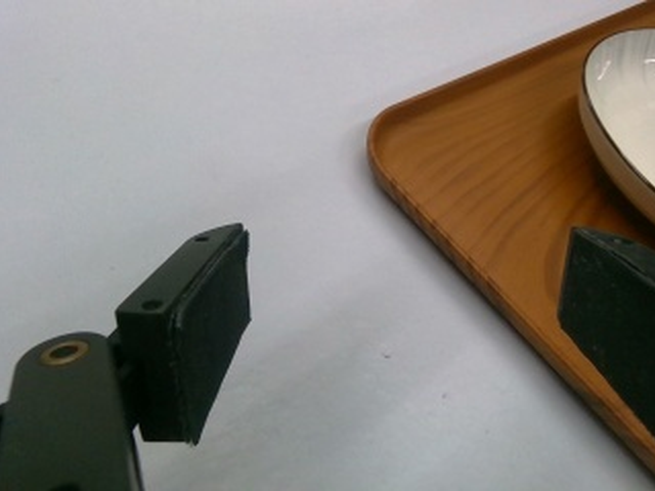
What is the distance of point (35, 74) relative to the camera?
0.219 meters

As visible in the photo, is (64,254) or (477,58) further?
(477,58)

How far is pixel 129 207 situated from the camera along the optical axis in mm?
183

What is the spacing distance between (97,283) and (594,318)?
0.156 m

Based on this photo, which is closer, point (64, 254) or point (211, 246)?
point (211, 246)

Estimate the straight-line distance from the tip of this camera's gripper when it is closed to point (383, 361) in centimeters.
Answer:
6.3

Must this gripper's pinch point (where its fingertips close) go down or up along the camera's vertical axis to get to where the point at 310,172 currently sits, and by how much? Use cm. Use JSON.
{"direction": "up", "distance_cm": 3.5}

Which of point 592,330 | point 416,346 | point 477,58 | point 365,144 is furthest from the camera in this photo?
point 477,58

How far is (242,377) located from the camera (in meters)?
0.151

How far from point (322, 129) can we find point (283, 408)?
0.133m

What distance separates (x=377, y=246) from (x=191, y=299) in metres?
0.120

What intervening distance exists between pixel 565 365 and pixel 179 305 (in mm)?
141

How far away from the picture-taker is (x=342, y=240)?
186 mm

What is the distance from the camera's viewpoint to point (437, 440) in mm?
146

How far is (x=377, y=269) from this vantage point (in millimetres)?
180

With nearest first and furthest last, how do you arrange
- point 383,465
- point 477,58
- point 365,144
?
point 383,465, point 365,144, point 477,58

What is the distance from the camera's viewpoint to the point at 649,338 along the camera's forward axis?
7.0cm

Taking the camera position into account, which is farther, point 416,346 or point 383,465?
point 416,346

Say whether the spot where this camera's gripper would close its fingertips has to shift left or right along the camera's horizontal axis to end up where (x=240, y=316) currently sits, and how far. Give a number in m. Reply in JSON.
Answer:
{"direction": "left", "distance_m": 0.036}

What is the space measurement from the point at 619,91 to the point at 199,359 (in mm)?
282

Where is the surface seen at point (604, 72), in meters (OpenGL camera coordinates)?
(0.160, 0.100, -0.244)

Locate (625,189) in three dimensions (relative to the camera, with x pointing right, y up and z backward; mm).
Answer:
(135, 25, -190)

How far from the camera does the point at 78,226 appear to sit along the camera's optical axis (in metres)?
0.176

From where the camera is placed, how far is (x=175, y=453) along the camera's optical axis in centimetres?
13.7

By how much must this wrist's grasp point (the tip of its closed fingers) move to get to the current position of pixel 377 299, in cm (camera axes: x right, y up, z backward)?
(0.1, -1.9, -6.2)

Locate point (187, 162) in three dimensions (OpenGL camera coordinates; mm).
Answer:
(-61, 36, -199)

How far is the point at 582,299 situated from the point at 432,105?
0.163 m
